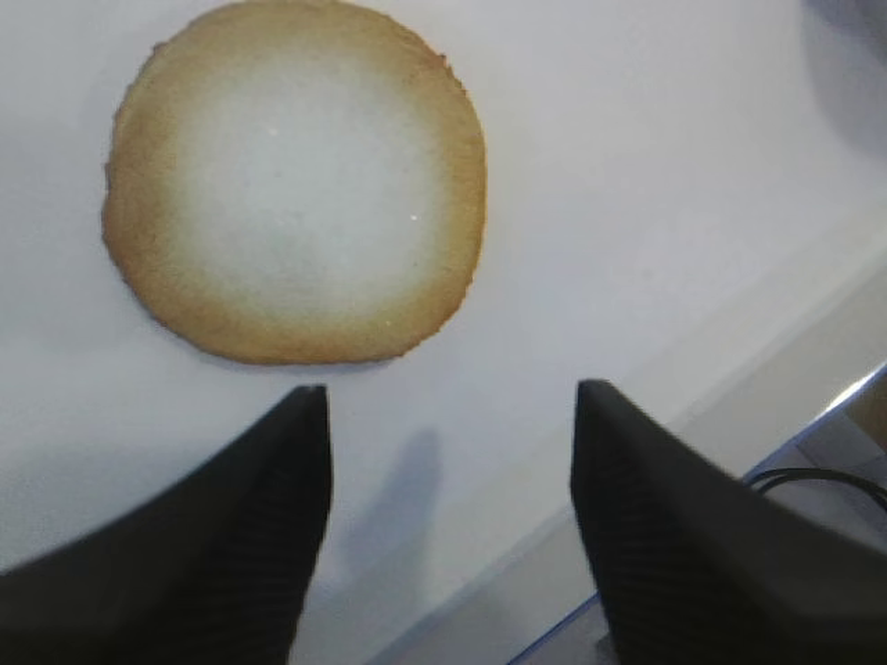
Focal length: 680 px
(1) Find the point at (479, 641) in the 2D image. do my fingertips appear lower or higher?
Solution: higher
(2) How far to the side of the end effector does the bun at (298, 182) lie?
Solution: left 3.7cm
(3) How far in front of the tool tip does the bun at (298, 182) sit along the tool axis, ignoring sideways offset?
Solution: 6.9cm
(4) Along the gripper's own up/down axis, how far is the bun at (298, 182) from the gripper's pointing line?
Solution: up 3.5cm
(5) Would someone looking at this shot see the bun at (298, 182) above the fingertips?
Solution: yes
